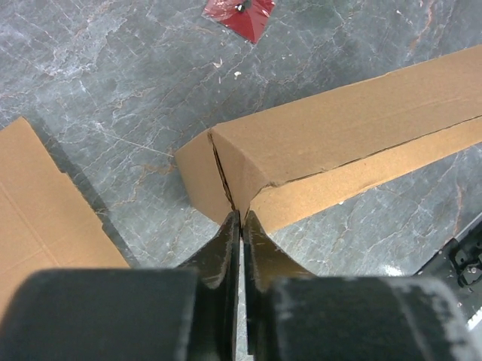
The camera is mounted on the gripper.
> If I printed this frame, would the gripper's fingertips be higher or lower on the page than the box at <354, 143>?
Lower
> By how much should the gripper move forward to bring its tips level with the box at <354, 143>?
3.7 centimetres
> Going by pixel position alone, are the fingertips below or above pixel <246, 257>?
Above
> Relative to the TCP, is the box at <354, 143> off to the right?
Yes
